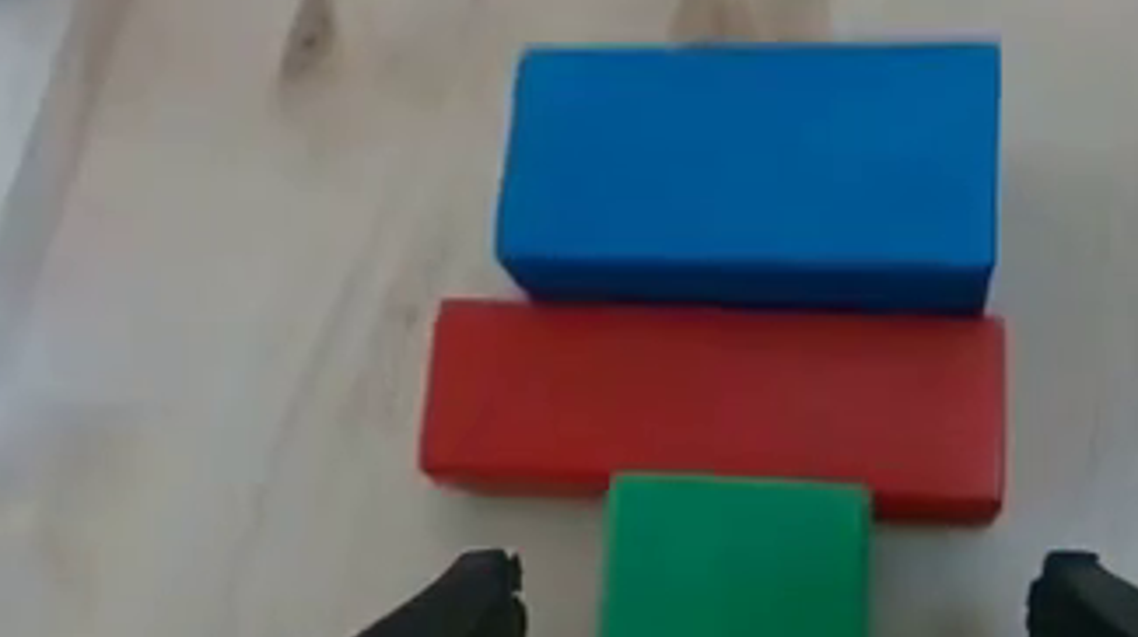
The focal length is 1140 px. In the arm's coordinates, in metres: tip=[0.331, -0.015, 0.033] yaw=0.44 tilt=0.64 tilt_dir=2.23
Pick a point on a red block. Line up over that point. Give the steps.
Red block: pixel (712, 407)
Going straight down, the gripper lands at: (790, 613)
Offset right in the image ≈ -0.010 m
Offset up in the image ≈ 0.027 m
Image right, in the arm's axes = (cos(yaw), sin(yaw)) = (cos(0.44), sin(0.44)) = (0.905, 0.426)
Image up, in the arm's axes = (-sin(yaw), cos(yaw)) = (-0.426, 0.905)
Move = offset right * image right + offset up * image up = -0.010 * (0.905, 0.426) + 0.027 * (-0.426, 0.905) = (-0.021, 0.020) m
New position = tip + move = (0.331, -0.015) + (-0.021, 0.020) = (0.310, 0.005) m
Length of the move = sqrt((-0.021)^2 + 0.020^2) = 0.029 m
Lined up to begin with (within 0.02 m)? 0.029 >= 0.02, so no
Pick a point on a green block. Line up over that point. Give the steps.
Green block: pixel (733, 614)
Going straight down, the gripper lands at: (790, 613)
Offset right in the image ≈ -0.006 m
Offset up in the image ≈ -0.001 m
Image right, in the arm's axes = (cos(yaw), sin(yaw)) = (cos(0.44), sin(0.44)) = (0.905, 0.426)
Image up, in the arm's axes = (-sin(yaw), cos(yaw)) = (-0.426, 0.905)
Move = offset right * image right + offset up * image up = -0.006 * (0.905, 0.426) + (-0.001) * (-0.426, 0.905) = (-0.005, -0.003) m
New position = tip + move = (0.331, -0.015) + (-0.005, -0.003) = (0.326, -0.018) m
Length of the move = sqrt((-0.005)^2 + (-0.003)^2) = 0.006 m
Lined up to begin with (within 0.02 m)? 0.006 < 0.02, so yes
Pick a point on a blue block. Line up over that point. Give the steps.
Blue block: pixel (751, 176)
Going straight down, the gripper lands at: (790, 613)
Offset right in the image ≈ -0.003 m
Offset up in the image ≈ 0.051 m
Image right, in the arm's axes = (cos(yaw), sin(yaw)) = (cos(0.44), sin(0.44)) = (0.905, 0.426)
Image up, in the arm's axes = (-sin(yaw), cos(yaw)) = (-0.426, 0.905)
Move = offset right * image right + offset up * image up = -0.003 * (0.905, 0.426) + 0.051 * (-0.426, 0.905) = (-0.024, 0.045) m
New position = tip + move = (0.331, -0.015) + (-0.024, 0.045) = (0.307, 0.030) m
Length of the move = sqrt((-0.024)^2 + 0.045^2) = 0.051 m
Lined up to begin with (within 0.02 m)? 0.051 >= 0.02, so no
